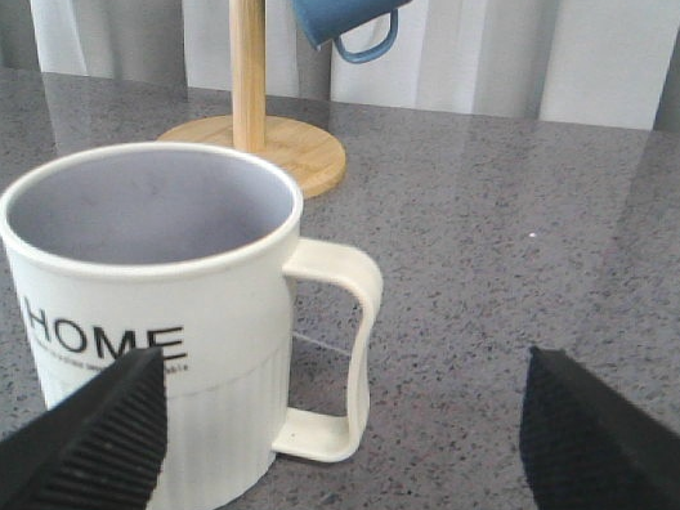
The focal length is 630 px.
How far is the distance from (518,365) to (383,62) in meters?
0.34

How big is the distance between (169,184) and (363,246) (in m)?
0.15

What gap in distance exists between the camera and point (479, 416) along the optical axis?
0.823 feet

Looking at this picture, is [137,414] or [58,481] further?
[137,414]

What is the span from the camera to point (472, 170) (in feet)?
1.49

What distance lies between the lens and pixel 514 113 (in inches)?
22.26

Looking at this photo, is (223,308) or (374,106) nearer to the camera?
(223,308)

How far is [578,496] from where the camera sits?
95mm

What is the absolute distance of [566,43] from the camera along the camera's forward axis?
51.9 cm

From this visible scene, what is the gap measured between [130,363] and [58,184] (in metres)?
0.12

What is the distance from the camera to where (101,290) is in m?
0.15

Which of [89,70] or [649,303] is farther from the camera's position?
[89,70]

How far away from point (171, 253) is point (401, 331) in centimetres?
11.3

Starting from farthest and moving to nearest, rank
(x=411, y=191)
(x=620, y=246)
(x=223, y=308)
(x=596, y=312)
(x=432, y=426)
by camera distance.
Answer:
(x=411, y=191), (x=620, y=246), (x=596, y=312), (x=432, y=426), (x=223, y=308)

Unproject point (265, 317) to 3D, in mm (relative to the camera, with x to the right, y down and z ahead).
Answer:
(-21, 18, 179)

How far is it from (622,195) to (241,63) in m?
0.27

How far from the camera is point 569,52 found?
0.52 meters

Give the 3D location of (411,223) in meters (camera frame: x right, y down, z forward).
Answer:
(0.043, -0.019, 0.383)

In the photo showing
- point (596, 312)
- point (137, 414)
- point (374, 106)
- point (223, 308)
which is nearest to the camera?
point (137, 414)

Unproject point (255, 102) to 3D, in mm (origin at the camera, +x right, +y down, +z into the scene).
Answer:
(-55, -100, 413)

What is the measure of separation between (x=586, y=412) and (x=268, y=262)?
97 mm

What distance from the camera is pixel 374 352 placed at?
0.28 meters

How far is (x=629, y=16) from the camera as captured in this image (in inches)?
19.54
